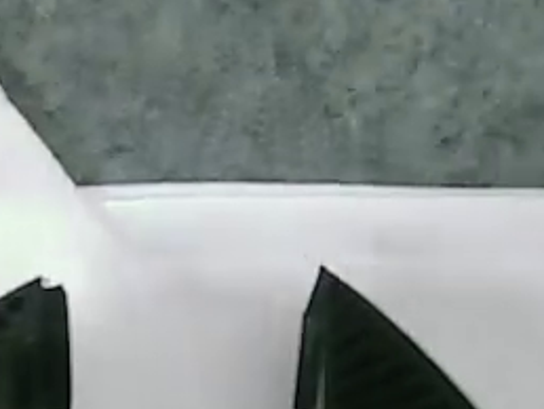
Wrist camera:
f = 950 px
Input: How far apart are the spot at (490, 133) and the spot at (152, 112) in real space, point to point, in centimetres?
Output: About 5.2 cm.
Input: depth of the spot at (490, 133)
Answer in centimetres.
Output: I'd estimate 15.3 cm.
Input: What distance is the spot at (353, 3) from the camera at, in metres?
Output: That's 0.143 m.
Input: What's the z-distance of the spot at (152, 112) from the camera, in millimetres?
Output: About 143 mm.
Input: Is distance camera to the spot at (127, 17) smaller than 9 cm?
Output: No.
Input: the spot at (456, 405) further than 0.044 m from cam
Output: Yes.
